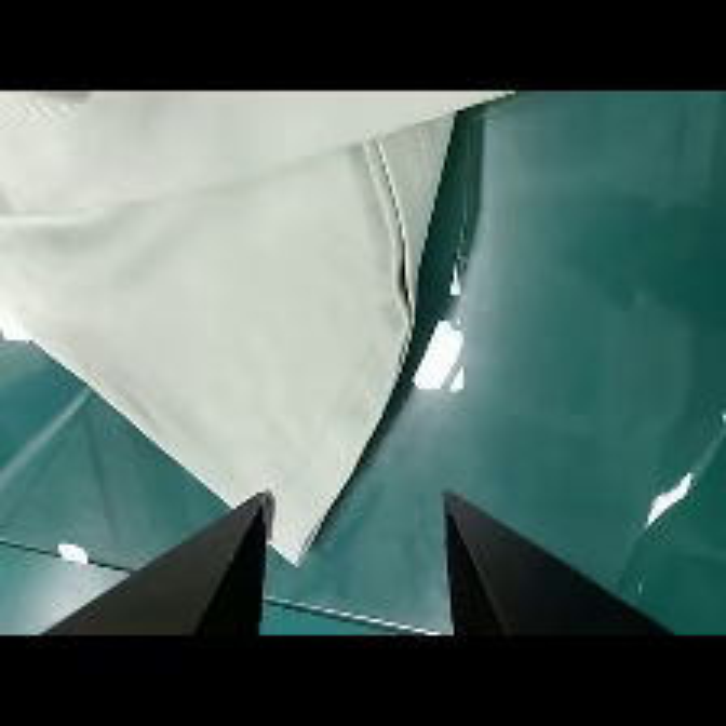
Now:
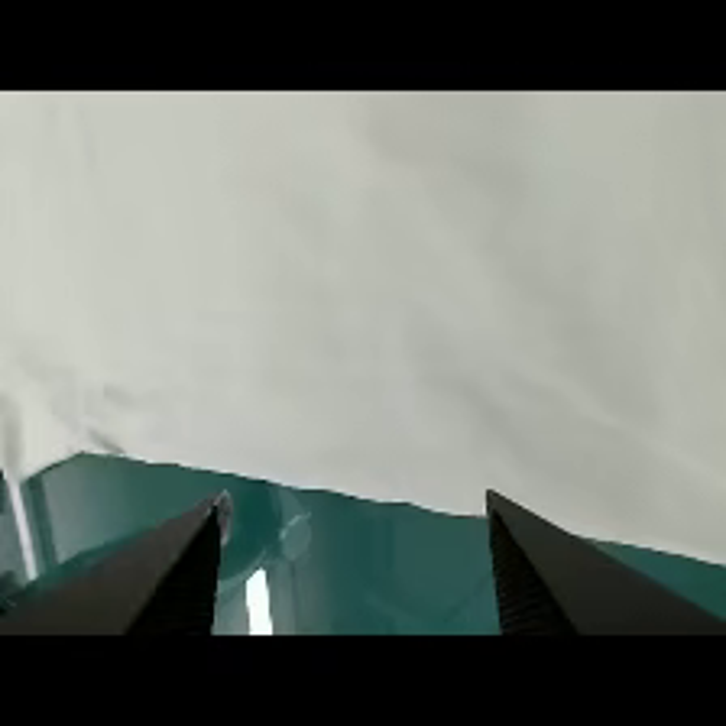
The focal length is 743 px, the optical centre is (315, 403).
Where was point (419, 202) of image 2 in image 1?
out of view
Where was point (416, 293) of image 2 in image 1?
out of view
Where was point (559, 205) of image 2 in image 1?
out of view
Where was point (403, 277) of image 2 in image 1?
out of view
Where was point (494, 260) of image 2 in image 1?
out of view
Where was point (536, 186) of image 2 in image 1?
out of view
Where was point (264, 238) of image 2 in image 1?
out of view
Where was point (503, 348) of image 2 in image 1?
out of view
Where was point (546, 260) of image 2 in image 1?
out of view
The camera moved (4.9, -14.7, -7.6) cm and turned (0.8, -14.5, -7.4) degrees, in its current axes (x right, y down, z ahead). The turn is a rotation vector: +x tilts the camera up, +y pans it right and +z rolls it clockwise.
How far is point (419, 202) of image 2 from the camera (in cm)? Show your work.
Same point in image 1: out of view, so can't triangulate
Depth by eye ~ 26.7 cm
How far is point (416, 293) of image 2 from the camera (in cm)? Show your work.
Same point in image 1: out of view, so can't triangulate
Depth by eye ~ 27.8 cm
